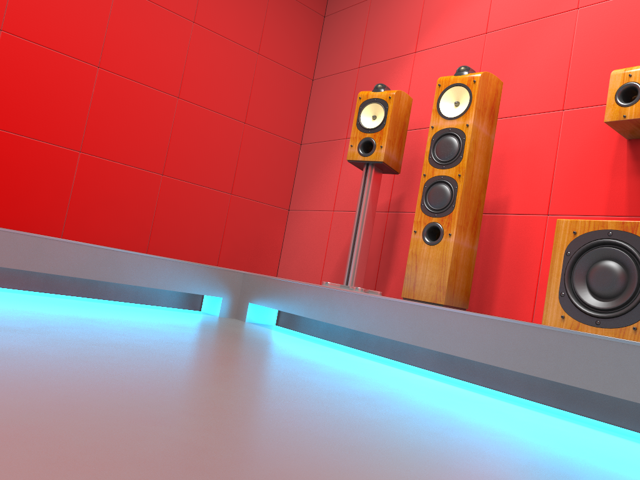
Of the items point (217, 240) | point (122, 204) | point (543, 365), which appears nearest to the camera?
point (543, 365)

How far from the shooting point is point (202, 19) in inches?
140

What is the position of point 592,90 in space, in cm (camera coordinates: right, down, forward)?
(122, -67, 249)

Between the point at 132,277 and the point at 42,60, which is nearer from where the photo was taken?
the point at 132,277

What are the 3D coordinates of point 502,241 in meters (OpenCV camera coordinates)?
(0.89, 0.01, 2.70)

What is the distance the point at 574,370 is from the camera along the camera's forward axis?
155cm

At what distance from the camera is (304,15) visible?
408 centimetres

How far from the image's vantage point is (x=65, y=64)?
3.06 meters

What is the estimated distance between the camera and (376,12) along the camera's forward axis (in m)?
3.74

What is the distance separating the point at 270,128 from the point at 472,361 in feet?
8.04

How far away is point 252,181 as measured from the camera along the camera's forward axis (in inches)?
152

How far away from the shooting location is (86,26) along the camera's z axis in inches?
123

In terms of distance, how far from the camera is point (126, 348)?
1456mm

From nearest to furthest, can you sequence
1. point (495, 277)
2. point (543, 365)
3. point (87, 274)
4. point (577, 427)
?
point (577, 427)
point (543, 365)
point (87, 274)
point (495, 277)

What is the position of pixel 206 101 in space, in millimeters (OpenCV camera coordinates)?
(-739, -902, 3611)

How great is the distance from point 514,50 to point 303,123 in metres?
1.70

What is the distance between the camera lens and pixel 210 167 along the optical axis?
3657 millimetres

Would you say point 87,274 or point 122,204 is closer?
point 87,274

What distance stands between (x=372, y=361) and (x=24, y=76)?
2352 mm

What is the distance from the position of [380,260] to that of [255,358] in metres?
1.72

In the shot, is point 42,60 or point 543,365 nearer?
point 543,365

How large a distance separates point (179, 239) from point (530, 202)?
2109mm

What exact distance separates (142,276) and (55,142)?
106 centimetres
